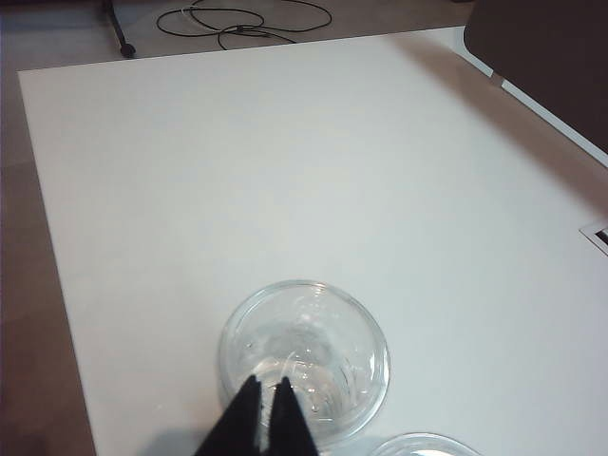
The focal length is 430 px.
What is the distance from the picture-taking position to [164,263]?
1.356 ft

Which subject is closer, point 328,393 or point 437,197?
point 328,393

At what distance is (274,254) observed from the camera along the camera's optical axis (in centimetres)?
43.9

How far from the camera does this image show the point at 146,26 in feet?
7.09

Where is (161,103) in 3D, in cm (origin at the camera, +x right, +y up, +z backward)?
(-20.1, 16.8, -58.8)

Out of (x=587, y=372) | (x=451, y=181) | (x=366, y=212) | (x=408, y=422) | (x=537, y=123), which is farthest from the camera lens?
(x=537, y=123)

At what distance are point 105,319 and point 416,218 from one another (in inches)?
13.38

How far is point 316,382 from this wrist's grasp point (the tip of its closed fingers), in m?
0.14

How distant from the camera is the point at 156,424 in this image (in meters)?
0.32

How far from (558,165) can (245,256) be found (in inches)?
18.86

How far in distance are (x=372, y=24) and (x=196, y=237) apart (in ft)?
7.64

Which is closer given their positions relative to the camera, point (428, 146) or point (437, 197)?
point (437, 197)

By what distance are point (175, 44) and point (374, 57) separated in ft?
5.29

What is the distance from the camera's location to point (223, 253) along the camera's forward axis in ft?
1.42

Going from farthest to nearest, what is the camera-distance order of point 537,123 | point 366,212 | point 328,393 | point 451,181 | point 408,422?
point 537,123 > point 451,181 > point 366,212 > point 408,422 > point 328,393

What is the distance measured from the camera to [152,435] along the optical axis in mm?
313

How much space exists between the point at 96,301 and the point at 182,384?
4.34 inches

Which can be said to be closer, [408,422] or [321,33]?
[408,422]

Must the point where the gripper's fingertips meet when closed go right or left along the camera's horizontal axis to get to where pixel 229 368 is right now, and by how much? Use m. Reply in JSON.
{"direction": "left", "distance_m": 0.033}

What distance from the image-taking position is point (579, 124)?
0.65 meters

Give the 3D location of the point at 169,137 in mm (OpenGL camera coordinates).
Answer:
(-175, 112, -543)

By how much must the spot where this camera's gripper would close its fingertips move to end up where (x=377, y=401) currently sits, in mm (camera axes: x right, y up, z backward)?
(44, -54, -130)

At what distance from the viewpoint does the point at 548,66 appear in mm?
661

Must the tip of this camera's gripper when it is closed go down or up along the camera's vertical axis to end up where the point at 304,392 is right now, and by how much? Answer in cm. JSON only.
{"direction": "down", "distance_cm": 4.8}

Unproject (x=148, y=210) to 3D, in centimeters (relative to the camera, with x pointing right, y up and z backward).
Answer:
(-16.9, 1.7, -45.6)

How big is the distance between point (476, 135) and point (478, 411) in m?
0.42

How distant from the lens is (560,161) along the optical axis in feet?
2.08
